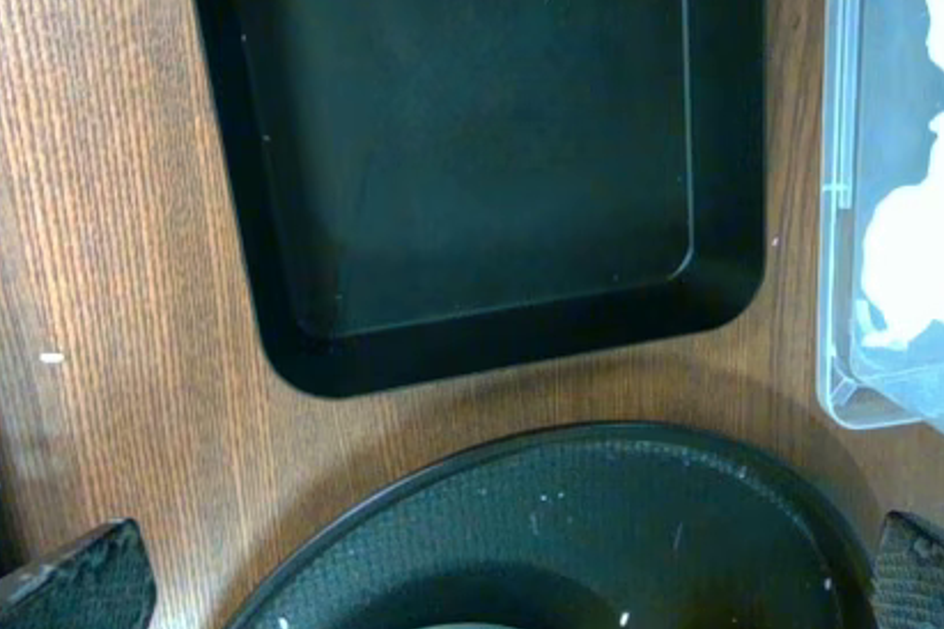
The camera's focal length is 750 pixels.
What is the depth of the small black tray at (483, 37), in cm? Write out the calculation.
True size ≈ 20.0 cm
Edges: (223, 138), (761, 133)
Apparent size = √((761 - 223)² + (138 - 133)²) = 538 px
Depth = focal length · true size / apparent size = 750 · 20.0 / 538 = 27.9 cm
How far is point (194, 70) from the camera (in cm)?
25.7
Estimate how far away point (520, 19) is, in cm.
28.1
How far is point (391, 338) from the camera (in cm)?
29.4
